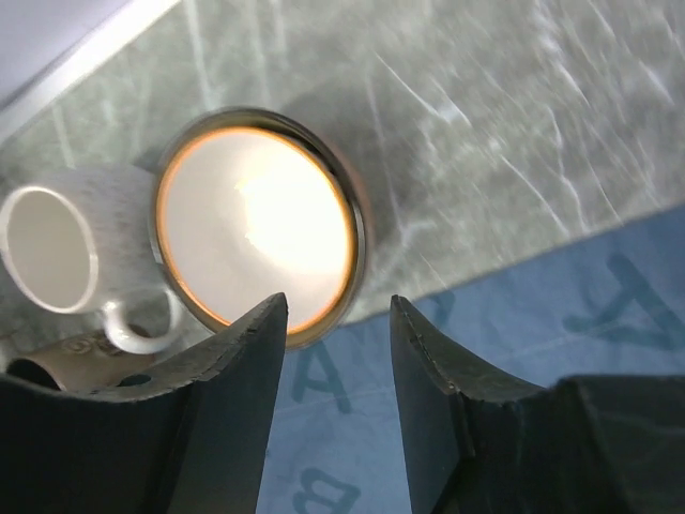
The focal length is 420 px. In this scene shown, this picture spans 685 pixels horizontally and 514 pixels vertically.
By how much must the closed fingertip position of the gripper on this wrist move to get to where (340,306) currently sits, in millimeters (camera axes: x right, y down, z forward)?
(1, 8, 62)

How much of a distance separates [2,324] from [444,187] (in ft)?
1.469

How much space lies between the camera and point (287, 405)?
0.318 metres

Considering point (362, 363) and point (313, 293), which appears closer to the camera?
point (313, 293)

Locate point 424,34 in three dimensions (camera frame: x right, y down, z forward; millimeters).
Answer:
(40, -120, 229)

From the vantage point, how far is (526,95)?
21.9 cm

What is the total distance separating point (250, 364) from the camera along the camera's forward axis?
0.102 metres

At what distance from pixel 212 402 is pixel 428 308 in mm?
201

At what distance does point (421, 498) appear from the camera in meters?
0.083

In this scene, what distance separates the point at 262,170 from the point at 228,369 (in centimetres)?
15.0

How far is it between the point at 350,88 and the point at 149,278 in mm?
173

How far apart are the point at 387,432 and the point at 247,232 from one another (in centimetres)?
16.8

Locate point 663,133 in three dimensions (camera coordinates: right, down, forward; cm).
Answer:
(15.3, -6.0, 20.4)

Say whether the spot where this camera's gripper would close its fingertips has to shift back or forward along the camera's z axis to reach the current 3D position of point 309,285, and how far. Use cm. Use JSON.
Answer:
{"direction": "forward", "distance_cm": 7.5}

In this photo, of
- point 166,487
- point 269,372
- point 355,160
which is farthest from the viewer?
point 355,160

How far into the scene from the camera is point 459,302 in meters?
0.254

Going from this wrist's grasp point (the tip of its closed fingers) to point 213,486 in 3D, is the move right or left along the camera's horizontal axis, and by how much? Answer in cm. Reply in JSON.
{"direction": "left", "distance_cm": 2.0}

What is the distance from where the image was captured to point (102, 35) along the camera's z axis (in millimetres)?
299

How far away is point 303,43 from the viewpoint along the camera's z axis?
0.825 ft

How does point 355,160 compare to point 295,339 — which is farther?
point 355,160

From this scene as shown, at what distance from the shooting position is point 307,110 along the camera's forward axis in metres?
0.261

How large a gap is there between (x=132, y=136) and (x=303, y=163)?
0.605 feet

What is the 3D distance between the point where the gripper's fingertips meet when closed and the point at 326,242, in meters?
0.067

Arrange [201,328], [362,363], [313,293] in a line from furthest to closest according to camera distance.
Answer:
[201,328] → [362,363] → [313,293]

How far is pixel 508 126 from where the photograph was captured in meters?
0.226

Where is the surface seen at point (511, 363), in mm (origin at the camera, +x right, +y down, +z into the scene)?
(96, 65, 251)
